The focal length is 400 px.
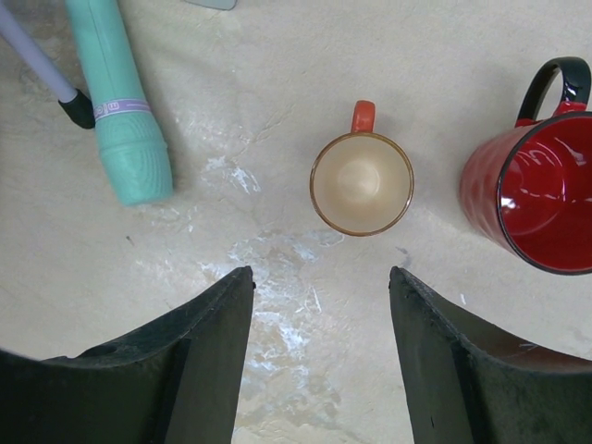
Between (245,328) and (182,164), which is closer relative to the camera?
(245,328)

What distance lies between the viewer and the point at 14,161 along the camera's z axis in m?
0.329

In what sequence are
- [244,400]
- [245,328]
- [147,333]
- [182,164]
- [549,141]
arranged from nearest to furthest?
[147,333], [245,328], [549,141], [182,164], [244,400]

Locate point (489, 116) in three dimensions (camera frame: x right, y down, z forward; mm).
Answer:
(142, -77, 284)

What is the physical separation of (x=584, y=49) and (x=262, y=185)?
9.93 inches

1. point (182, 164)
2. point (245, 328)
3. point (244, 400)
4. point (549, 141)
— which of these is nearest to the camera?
point (245, 328)

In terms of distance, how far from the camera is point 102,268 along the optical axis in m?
0.333

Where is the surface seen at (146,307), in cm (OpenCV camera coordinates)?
(-12.1, 7.0, 33.4)

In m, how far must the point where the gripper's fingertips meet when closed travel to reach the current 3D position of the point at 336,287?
0.170

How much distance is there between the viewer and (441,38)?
281 millimetres

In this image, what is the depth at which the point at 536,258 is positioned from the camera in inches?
8.70

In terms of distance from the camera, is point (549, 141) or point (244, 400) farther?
point (244, 400)

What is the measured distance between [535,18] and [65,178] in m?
0.370

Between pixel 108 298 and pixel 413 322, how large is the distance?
0.294m

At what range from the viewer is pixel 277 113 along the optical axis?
301mm

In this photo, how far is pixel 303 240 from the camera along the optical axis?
1.023 ft

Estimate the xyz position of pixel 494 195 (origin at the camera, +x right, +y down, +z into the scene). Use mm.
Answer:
(108, -14, 210)

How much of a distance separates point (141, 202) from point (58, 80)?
9.7cm

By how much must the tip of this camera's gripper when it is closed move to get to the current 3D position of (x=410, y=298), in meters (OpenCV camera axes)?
(0.025, -0.006, -0.034)

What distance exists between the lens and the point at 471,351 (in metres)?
0.071

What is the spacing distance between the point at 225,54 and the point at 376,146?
0.455ft

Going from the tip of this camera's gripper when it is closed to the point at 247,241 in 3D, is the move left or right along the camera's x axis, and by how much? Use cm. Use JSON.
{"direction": "left", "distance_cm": 4.6}

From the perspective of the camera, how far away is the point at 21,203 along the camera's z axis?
13.12 inches

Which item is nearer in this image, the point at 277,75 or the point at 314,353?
the point at 277,75

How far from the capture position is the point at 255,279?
320 mm

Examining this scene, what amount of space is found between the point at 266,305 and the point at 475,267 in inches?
6.54

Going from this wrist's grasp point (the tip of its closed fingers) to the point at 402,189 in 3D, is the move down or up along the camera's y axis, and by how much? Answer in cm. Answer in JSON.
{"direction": "up", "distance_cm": 4.9}
